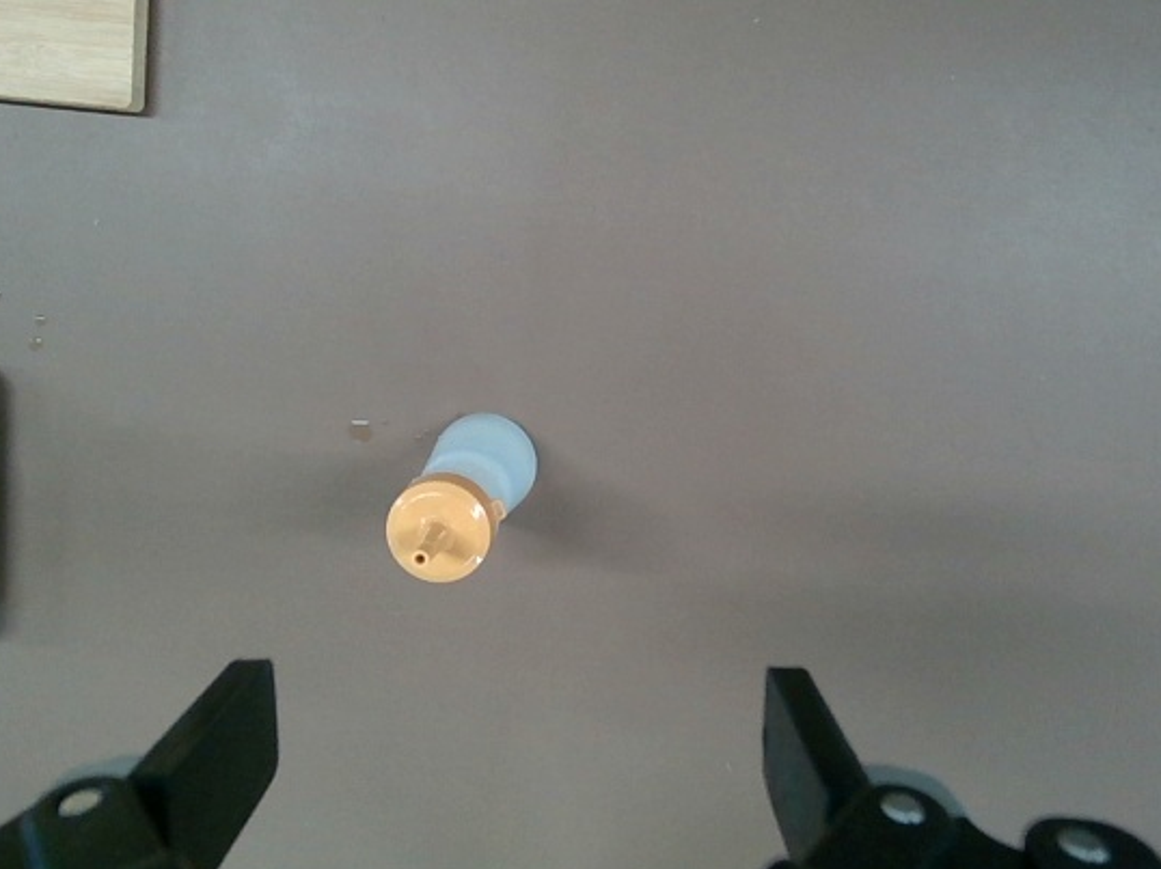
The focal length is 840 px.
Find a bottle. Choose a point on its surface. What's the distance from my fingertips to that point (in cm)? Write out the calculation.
Where the fingertips would meet: pixel (526, 684), depth ~ 16.4 cm
Bottle: pixel (477, 475), depth ~ 45.5 cm
Forward = object depth - fingertip depth = 45.5 - 16.4 = 29.1 cm
Right of the fingertips ~ -4.5 cm
Down from the fingertips ~ -0.8 cm
Total distance = sqrt(forward**2 + right**2 + down**2) = sqrt(29.1**2 + (-4.5)**2 + (-0.8)**2) = 29.5 cm
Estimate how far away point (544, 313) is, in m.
0.561
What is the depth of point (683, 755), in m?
0.600
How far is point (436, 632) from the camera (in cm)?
59.4
